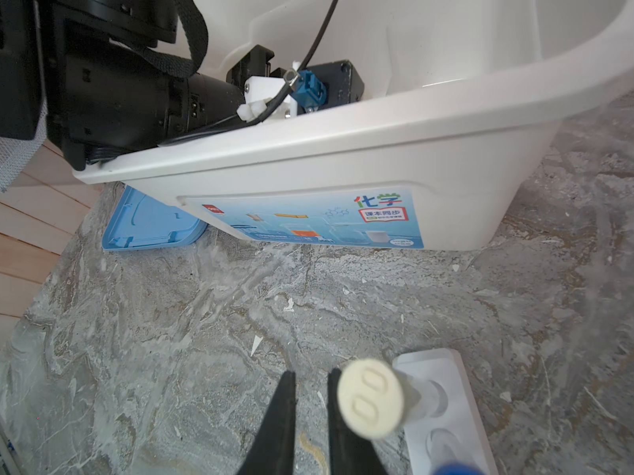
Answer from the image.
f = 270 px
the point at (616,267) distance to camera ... 0.182 meters
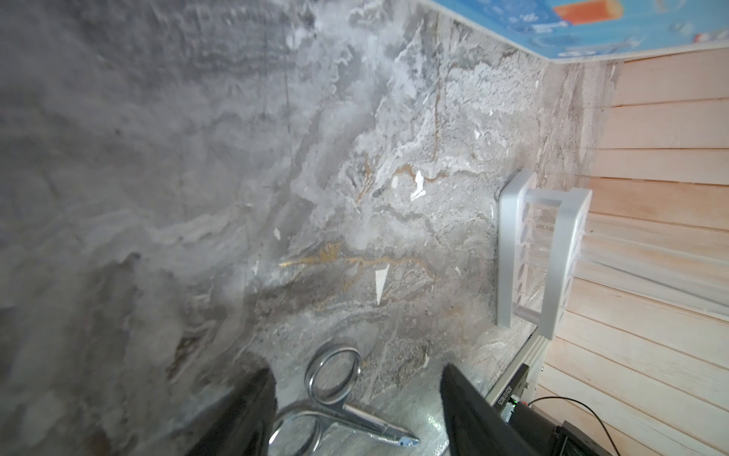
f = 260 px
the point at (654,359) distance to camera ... 0.493 meters
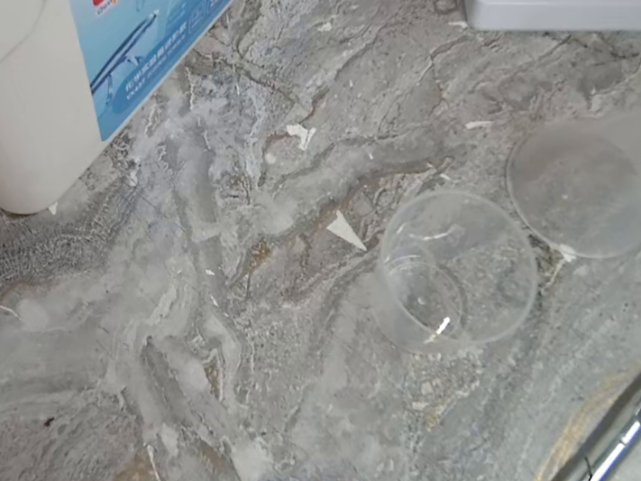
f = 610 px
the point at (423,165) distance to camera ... 0.290 meters
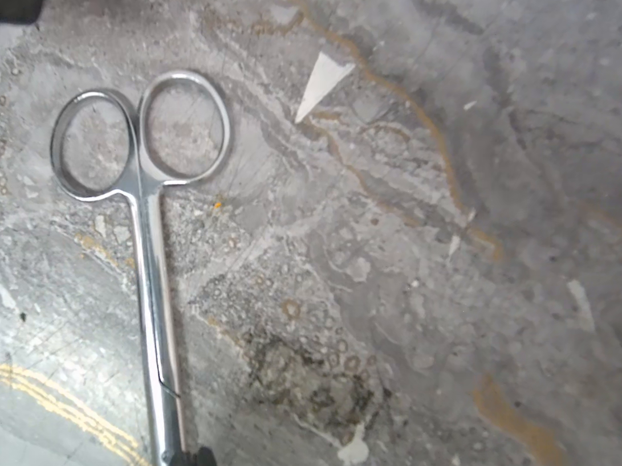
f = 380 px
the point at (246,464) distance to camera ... 0.104 meters
